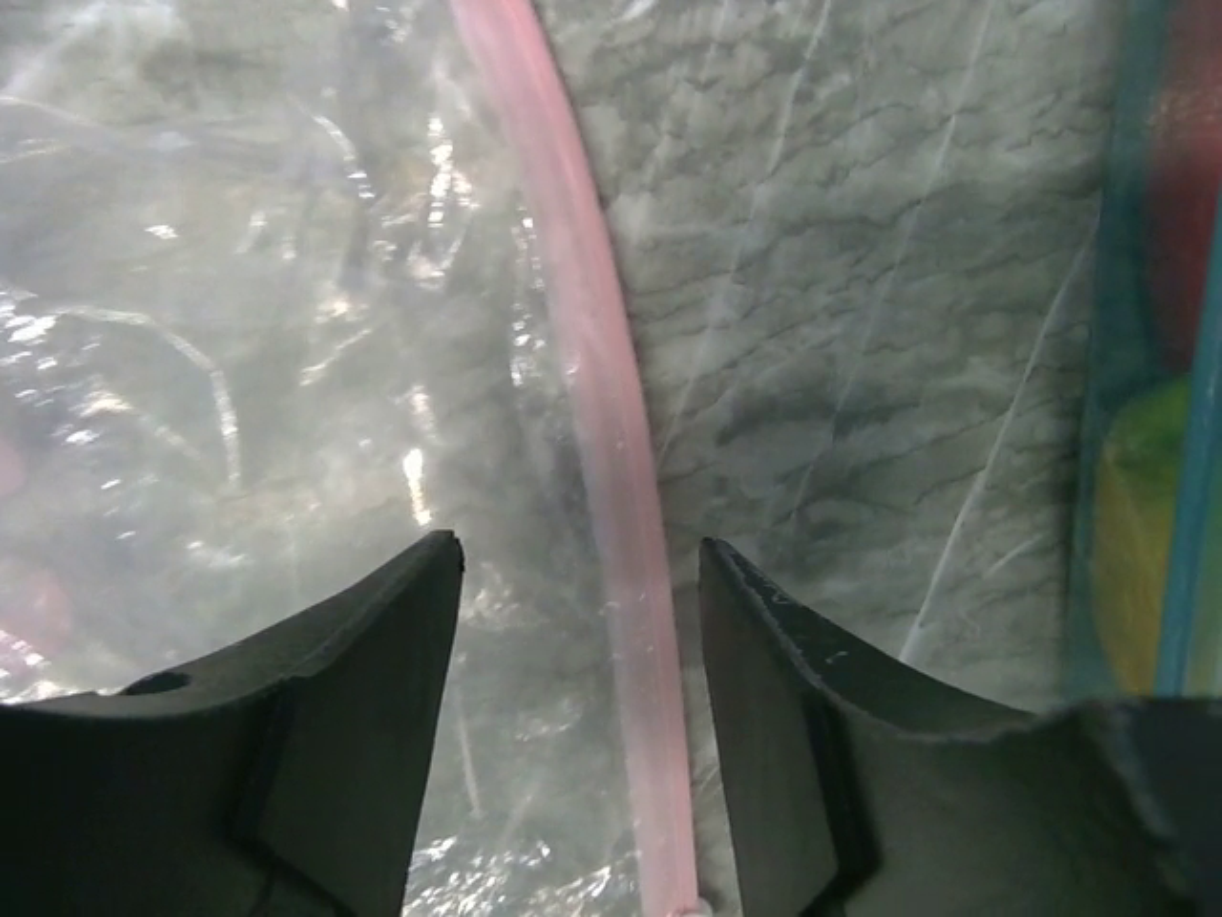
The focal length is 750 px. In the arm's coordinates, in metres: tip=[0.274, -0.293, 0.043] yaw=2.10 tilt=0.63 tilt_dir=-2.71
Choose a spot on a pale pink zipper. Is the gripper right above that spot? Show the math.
Pale pink zipper: pixel (503, 33)
Spot straight below the gripper: (575, 502)
Error right in the picture ~ -0.015 m
Error up in the picture ~ 0.101 m
Picture right, in the arm's axes = (cos(yaw), sin(yaw)) = (cos(2.10), sin(2.10)) = (-0.505, 0.863)
Picture up, in the arm's axes = (-sin(yaw), cos(yaw)) = (-0.863, -0.505)
Move = error right * picture right + error up * picture up = -0.015 * (-0.505, 0.863) + 0.101 * (-0.863, -0.505) = (-0.080, -0.064) m
Goal = tip + move = (0.274, -0.293) + (-0.080, -0.064) = (0.194, -0.357) m
Length of the move = sqrt((-0.080)**2 + (-0.064)**2) = 0.102 m
Lined up (within 0.02 m)? 0.102 >= 0.02, so no
